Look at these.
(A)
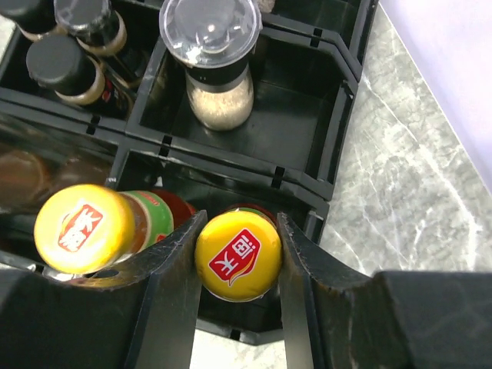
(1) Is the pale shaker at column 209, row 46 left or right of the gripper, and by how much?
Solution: left: 2.1 cm
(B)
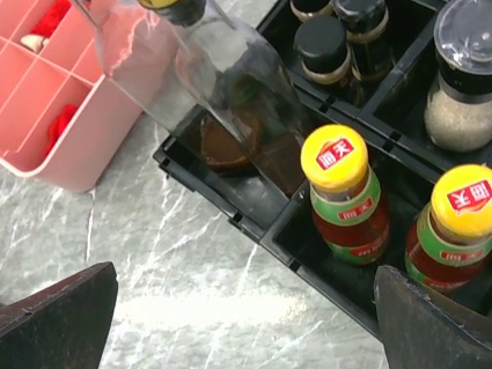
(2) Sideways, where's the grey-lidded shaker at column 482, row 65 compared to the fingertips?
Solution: right: 14.1 cm
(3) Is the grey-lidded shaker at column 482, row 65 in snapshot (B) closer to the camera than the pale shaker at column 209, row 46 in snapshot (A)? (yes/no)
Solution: no
